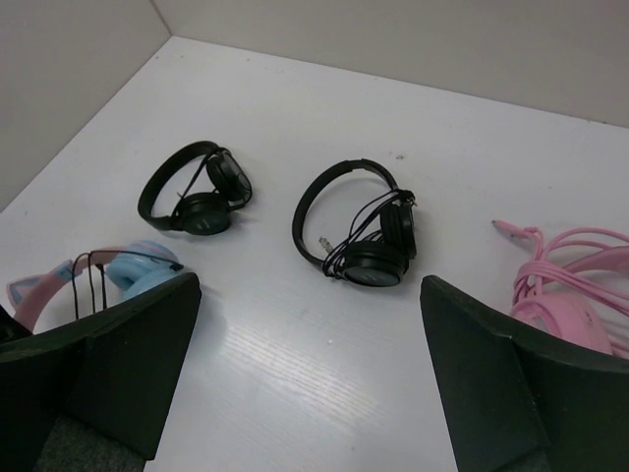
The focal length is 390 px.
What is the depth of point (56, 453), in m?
0.074
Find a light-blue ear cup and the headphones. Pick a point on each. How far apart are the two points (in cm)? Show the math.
Light-blue ear cup: at (130, 267), depth ~ 44.6 cm
Headphones: at (200, 213), depth ~ 48.9 cm
Gap across the image ~ 9.4 cm
Depth gap = 48.9 - 44.6 = 4.3 cm
Distance = sqrt(gap across the image**2 + depth gap**2) = sqrt(9.4**2 + 4.3**2) = 10.3 cm
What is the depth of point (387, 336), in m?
0.425
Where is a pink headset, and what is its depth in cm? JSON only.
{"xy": [564, 315], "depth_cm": 30.6}
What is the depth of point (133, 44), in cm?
74.7
